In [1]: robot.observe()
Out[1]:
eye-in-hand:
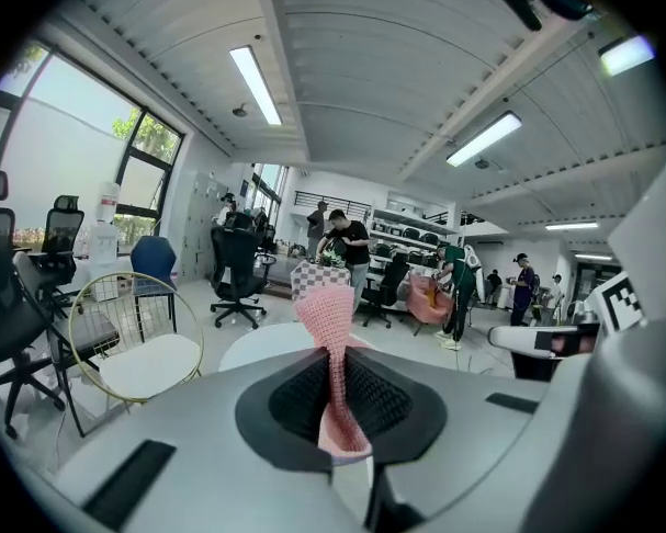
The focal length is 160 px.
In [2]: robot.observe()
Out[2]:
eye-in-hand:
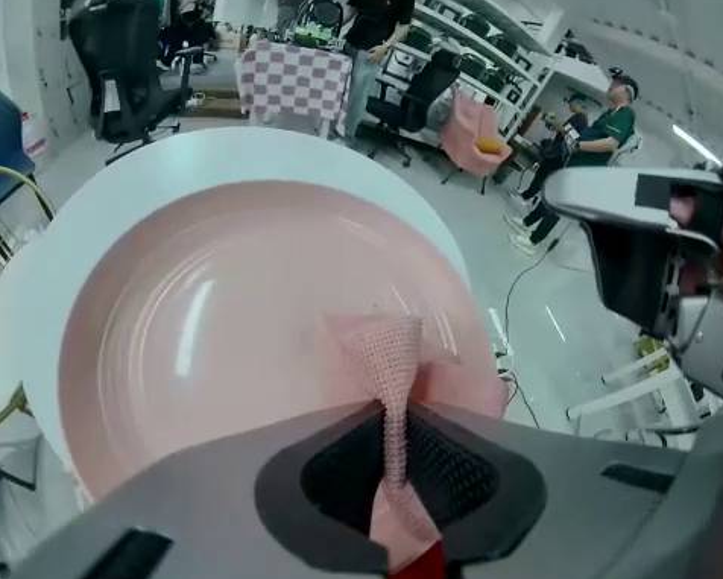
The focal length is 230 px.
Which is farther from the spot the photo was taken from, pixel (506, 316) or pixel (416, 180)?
Pixel (416, 180)
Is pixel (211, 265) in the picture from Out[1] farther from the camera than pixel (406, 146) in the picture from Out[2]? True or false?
True
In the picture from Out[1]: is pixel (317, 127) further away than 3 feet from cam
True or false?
True
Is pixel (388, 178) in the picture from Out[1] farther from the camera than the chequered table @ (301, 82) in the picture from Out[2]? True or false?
True
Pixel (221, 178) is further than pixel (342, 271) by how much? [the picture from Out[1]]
Around 2.9 feet
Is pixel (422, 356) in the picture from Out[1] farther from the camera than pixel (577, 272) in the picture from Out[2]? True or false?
False
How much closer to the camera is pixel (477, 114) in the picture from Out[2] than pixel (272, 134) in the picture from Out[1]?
1.9 feet
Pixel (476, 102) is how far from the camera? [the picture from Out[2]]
Around 5.7 feet
